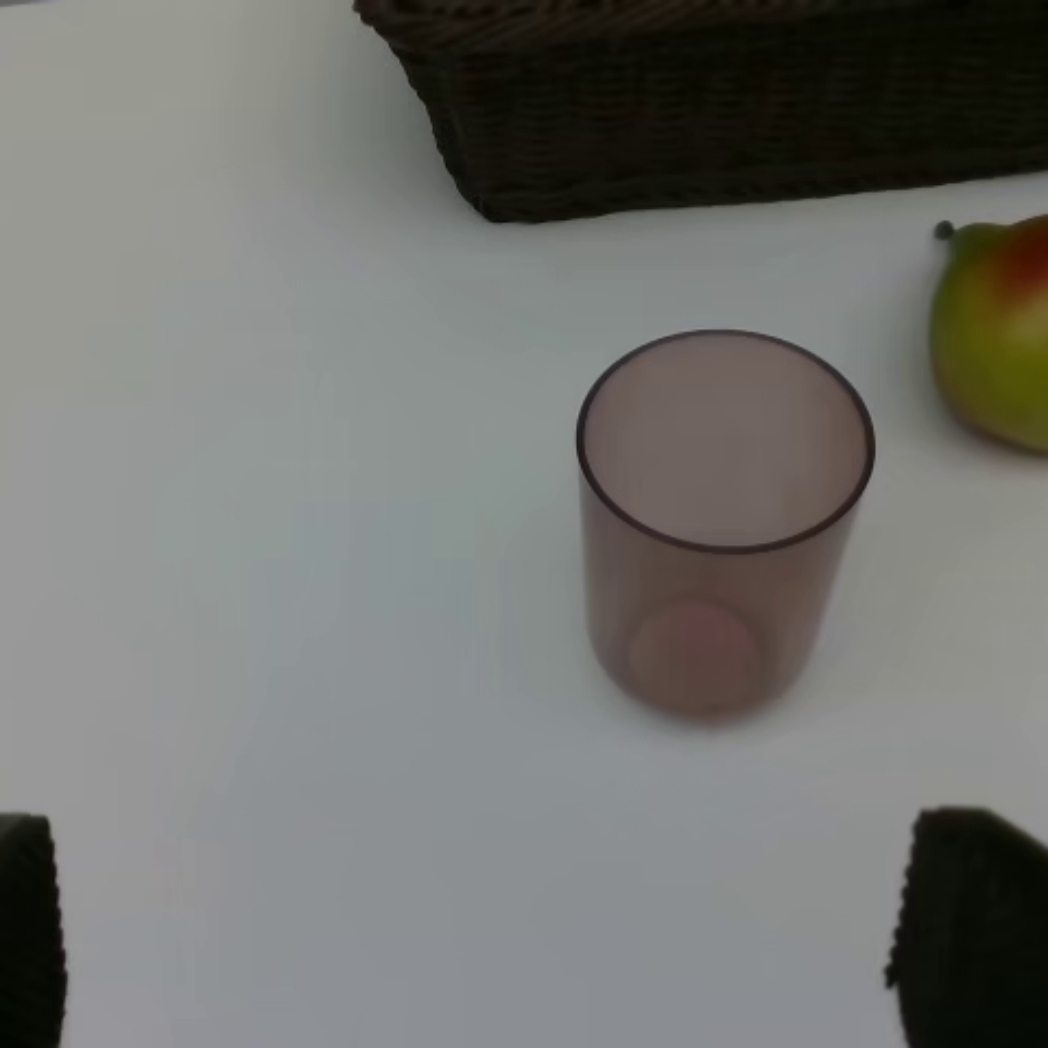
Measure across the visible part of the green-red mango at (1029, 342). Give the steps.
Real span ≈ 6.4 cm
Edge pixels: (1029, 219), (1029, 450)
Span in pixels = 450 - 219 = 231 px
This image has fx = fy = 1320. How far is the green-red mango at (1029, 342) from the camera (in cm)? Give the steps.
Distance = focal length × real span / span in pixels = 1320 × 6.4 / 231 = 36.6 cm
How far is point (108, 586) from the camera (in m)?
0.401
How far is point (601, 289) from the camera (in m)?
0.452
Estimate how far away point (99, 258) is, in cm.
48.3
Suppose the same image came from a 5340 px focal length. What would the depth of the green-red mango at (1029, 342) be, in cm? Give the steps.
Distance = focal length × real span / span in pixels = 5340 × 6.4 / 231 = 147.9 cm
